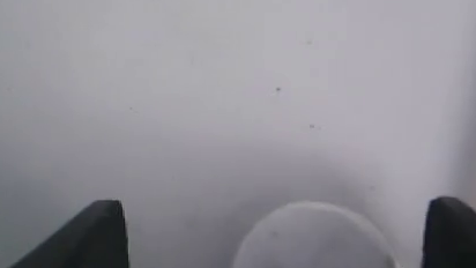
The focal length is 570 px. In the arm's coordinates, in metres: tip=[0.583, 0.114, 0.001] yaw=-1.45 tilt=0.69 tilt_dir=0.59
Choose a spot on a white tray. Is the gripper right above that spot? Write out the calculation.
White tray: at (209, 29)
Going straight down, the gripper lands at: (314, 240)
Offset right in the image ≈ -0.034 m
Offset up in the image ≈ 0.063 m
Image right, in the arm's axes = (cos(yaw), sin(yaw)) = (cos(-1.45), sin(-1.45)) = (0.121, -0.993)
Image up, in the arm's axes = (-sin(yaw), cos(yaw)) = (0.993, 0.121)
Move = offset right · image right + offset up · image up = -0.034 · (0.121, -0.993) + 0.063 · (0.993, 0.121) = (0.058, 0.041) m
Target = tip + move = (0.583, 0.114) + (0.058, 0.041) = (0.641, 0.155) m
Distance to move = √(0.058² + 0.041²) = 0.071 m
Lined up (within 0.02 m)? 0.071 ≥ 0.02, so no
